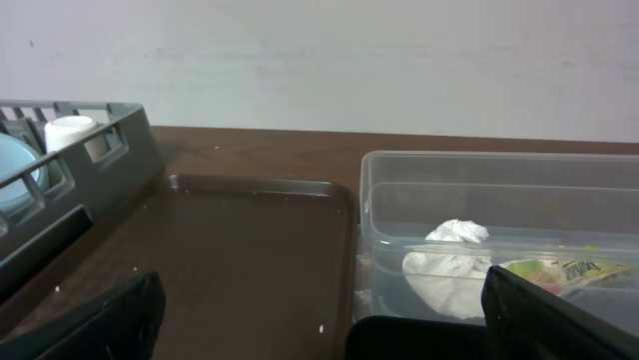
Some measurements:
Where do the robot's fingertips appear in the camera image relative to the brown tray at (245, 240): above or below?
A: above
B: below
B: below
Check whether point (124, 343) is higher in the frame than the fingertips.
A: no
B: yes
A: no
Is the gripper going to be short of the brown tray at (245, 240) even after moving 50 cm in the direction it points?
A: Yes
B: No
B: No
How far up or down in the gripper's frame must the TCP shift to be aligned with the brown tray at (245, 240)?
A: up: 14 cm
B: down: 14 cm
B: down: 14 cm
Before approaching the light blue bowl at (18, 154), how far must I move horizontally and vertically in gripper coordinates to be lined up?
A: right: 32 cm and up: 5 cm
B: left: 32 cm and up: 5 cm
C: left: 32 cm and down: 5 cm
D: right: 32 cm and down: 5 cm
C: left: 32 cm and down: 5 cm
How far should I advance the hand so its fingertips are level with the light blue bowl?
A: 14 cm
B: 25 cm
B: 25 cm
